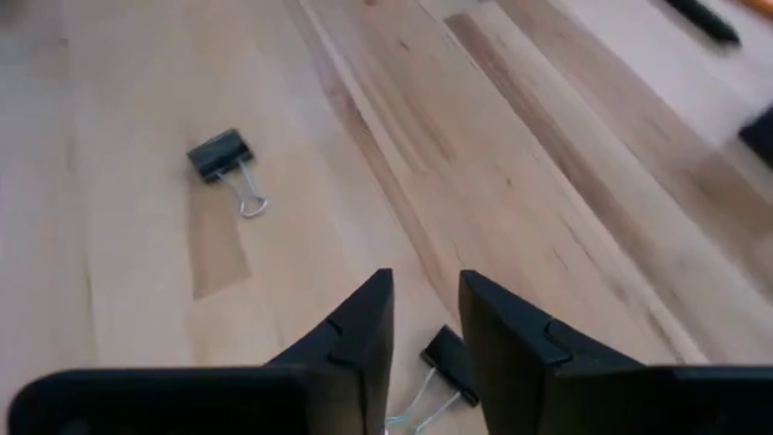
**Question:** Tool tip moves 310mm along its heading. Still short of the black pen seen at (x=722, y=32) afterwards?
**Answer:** no

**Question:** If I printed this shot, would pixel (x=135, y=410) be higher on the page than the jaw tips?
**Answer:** no

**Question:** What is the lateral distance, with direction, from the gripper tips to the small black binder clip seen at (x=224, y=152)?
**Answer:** left 112mm

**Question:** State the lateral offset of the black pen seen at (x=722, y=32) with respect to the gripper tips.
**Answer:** right 209mm

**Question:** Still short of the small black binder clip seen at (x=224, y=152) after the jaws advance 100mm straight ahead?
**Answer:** yes

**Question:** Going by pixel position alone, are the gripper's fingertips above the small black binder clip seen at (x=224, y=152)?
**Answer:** no

